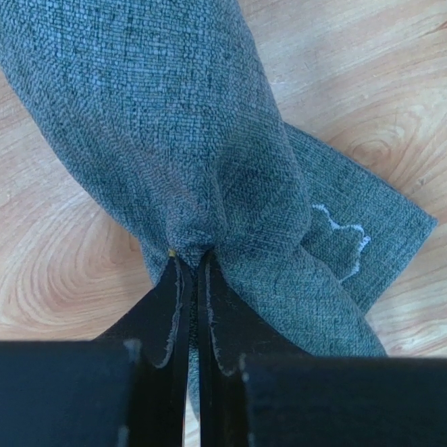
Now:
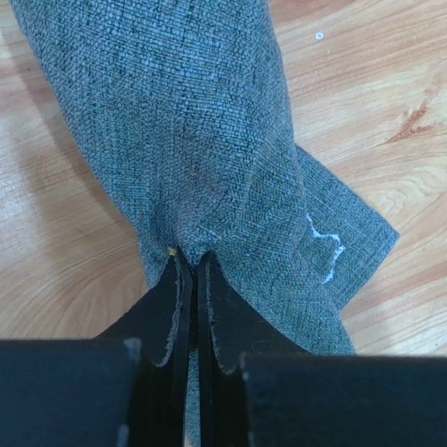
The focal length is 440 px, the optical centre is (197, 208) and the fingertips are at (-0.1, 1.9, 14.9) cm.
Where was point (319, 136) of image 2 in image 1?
[350, 28]
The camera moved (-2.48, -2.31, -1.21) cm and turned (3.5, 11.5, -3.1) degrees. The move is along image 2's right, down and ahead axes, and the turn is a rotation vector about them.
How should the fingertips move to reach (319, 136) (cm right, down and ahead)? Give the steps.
In image 1: (350, 28)
Lens distortion: small
Without the rotation = (350, 28) rotated by (-3.5, -11.5, 3.1) degrees = (262, 72)
Shift in y = 72 - 136 = -64 px
Pixels from centre = 72 - 208 = -136 px
Depth = (focal length * move down - pixels from centre * move ahead) / shift = (440 * (-2.31) - (-136) * (-1.21)) / (-64) = (-1016.4 - 164.56) / (-64) = -1180.96 / (-64) = 18.5 cm
Right of the camera = (x - centre x) * depth / focal length = (319 - 197) * 18.5 / 440 = 5.1 cm
Down from the camera = (y - centre y) * depth / focal length = (136 - 208) * 18.5 / 440 = -3.0 cm
From the fingertips = (right, down, depth) - fingertips = (5.1, -3.0, 18.5) - (-0.1, 1.9, 14.9) = (5.2, -4.9, 3.6) cm
Is that point where the fingertips would close? no
